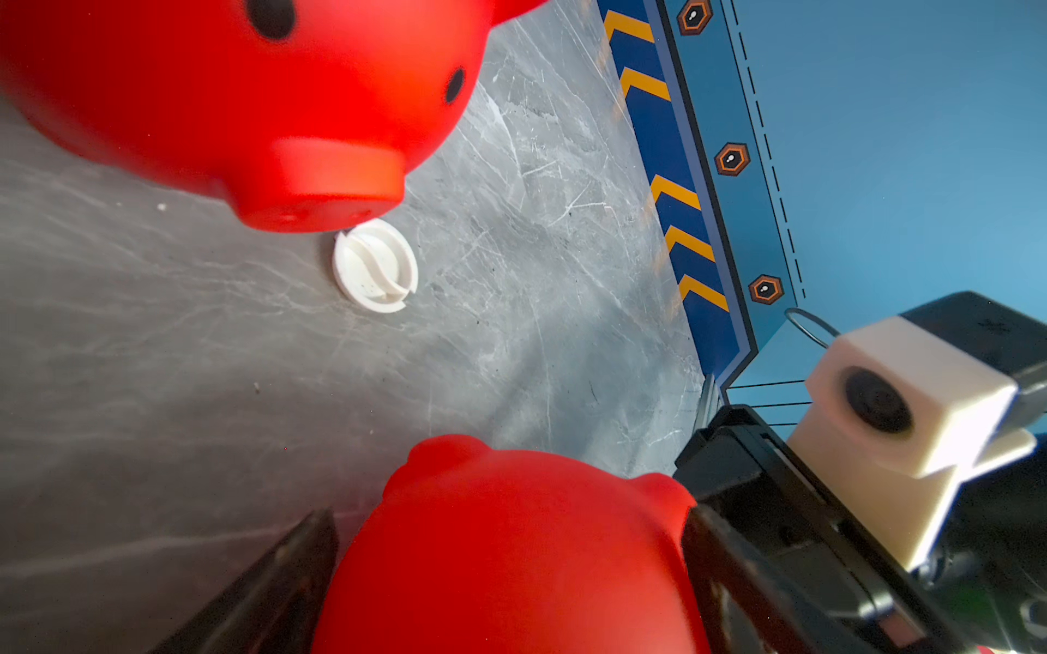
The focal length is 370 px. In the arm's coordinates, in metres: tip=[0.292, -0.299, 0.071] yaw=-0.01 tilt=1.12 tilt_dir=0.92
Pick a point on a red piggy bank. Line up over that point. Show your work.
Red piggy bank: at (521, 552)
Spot straight below the gripper: (512, 528)
Error right in the picture ~ -0.017 m, ignoring height (the point only appears right of the landing spot because of the viewpoint)
Error up in the picture ~ 0.000 m
Picture right, in the arm's axes = (cos(yaw), sin(yaw)) = (cos(-0.01), sin(-0.01)) = (1.000, -0.010)
Picture up, in the arm's axes = (-sin(yaw), cos(yaw)) = (0.010, 1.000)
Move = error right * picture right + error up * picture up = -0.017 * (1.000, -0.010) + 0.000 * (0.010, 1.000) = (-0.017, 0.000) m
Target = tip + move = (0.292, -0.299) + (-0.017, 0.000) = (0.275, -0.299) m
Distance to move = sqrt((-0.017)**2 + 0.000**2) = 0.017 m
Already lined up (within 0.02 m)? 0.017 < 0.02, so yes
